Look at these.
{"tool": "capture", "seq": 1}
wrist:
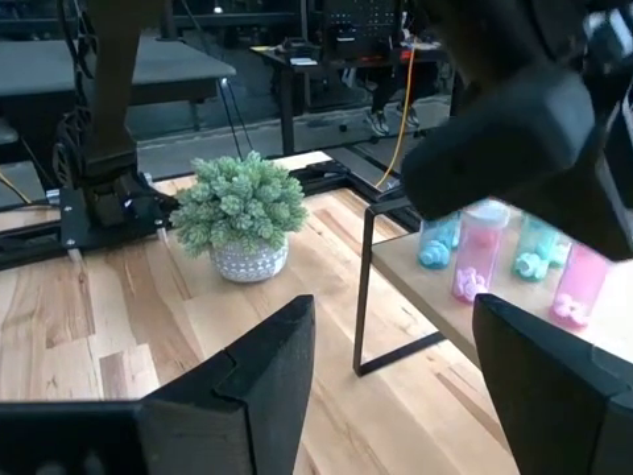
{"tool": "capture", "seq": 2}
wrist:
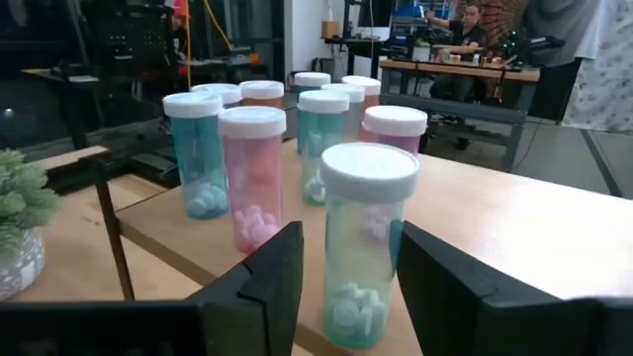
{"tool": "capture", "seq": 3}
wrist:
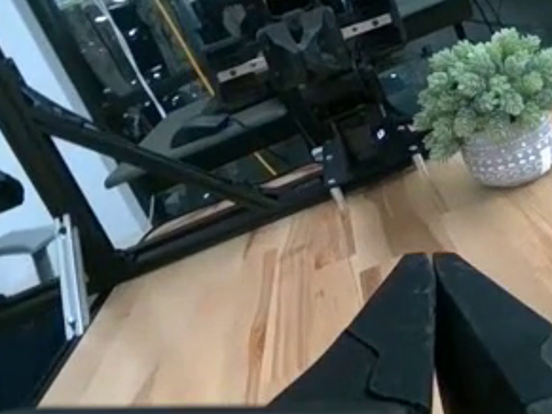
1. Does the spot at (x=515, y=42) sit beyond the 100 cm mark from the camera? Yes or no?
No.
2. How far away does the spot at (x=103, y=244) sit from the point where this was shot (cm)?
Around 80.0 cm.
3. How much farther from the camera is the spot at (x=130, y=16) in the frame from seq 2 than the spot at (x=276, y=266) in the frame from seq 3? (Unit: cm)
125.9 cm.
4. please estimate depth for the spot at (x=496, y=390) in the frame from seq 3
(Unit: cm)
Around 6.5 cm.
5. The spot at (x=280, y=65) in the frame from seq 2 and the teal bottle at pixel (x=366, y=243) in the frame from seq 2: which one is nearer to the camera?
The teal bottle at pixel (x=366, y=243) in the frame from seq 2.
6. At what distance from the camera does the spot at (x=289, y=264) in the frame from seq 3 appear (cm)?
Around 63.8 cm.
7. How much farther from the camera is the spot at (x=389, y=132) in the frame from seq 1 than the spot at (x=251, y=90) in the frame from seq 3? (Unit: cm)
278.3 cm.
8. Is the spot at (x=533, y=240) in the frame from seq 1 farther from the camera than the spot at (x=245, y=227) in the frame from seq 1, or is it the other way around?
The spot at (x=245, y=227) in the frame from seq 1.
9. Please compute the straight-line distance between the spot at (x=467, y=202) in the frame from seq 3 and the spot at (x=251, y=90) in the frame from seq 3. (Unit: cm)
Around 23.5 cm.
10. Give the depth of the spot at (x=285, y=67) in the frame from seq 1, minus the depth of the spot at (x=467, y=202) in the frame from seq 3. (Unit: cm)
176.8 cm.
